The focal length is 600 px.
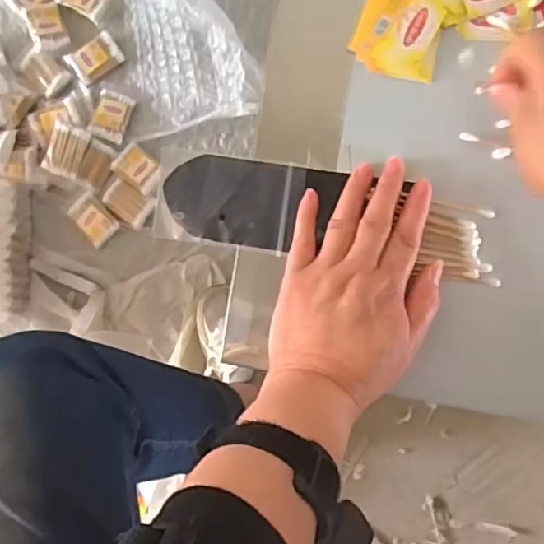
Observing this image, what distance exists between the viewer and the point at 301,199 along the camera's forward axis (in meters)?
0.414

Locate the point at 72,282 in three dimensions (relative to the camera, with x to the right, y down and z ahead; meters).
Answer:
(-0.300, 0.015, 0.887)

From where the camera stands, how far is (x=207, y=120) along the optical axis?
87.0cm

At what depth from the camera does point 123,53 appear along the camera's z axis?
34.15 inches

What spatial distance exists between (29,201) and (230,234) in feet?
1.918

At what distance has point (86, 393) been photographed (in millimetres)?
452

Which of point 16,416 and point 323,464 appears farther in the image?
point 16,416

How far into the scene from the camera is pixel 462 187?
409mm

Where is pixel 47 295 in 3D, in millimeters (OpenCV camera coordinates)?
(-334, 34, 875)

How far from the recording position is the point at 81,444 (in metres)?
0.436

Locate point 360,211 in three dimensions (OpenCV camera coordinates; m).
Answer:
(0.059, -0.041, 0.401)

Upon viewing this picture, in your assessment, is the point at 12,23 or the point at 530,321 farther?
the point at 12,23

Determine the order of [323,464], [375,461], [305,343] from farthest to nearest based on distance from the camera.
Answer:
[375,461] > [305,343] > [323,464]

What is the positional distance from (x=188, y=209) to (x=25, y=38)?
2.048 ft

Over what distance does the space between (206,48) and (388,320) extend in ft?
1.979

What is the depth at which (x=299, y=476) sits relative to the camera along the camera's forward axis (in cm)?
30.0

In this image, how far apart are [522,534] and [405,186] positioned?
63.6 centimetres

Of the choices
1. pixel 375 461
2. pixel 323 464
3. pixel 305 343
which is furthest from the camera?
pixel 375 461

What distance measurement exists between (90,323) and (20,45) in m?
0.443

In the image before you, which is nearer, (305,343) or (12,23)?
(305,343)

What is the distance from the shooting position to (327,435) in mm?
340

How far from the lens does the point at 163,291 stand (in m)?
0.866

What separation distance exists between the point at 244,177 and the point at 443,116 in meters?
0.143
